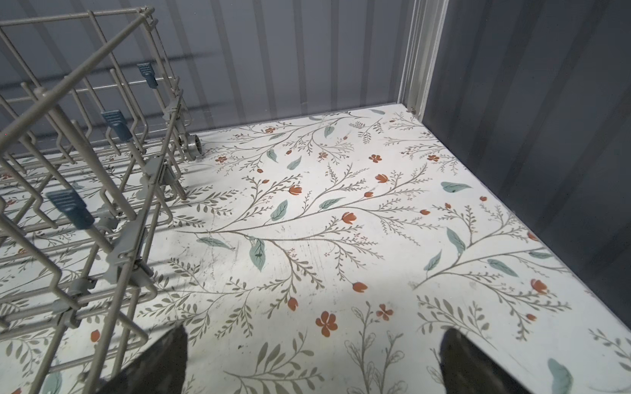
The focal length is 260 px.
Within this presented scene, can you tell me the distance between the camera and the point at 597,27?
0.209m

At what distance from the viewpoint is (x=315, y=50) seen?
1.354ft

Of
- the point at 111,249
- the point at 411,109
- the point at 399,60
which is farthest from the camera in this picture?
the point at 411,109

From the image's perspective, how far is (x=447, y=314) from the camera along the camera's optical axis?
19.8cm

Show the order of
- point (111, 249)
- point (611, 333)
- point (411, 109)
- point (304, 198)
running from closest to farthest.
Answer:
point (111, 249)
point (611, 333)
point (304, 198)
point (411, 109)

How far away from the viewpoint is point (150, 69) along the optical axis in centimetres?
25.7

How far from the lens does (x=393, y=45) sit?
43.2 cm

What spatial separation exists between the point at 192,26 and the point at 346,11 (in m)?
0.227

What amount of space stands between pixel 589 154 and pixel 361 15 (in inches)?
13.03

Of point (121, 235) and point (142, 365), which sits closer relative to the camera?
point (142, 365)

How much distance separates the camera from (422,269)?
0.742 ft

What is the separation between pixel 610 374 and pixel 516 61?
10.79 inches

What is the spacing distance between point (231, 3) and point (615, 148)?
44.6 cm

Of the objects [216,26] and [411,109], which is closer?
[216,26]

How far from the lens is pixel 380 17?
40.2cm

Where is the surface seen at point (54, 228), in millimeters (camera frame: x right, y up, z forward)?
(-276, -31, 269)

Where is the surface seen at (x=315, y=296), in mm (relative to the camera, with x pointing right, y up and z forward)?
(0, -78, 213)

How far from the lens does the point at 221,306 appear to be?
21.2cm

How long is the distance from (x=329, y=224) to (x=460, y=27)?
1.060 ft

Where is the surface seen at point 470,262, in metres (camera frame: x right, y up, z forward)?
(0.137, -0.055, 0.228)

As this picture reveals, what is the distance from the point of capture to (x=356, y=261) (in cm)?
23.5

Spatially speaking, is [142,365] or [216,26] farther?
[216,26]

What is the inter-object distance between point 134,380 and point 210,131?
397 millimetres
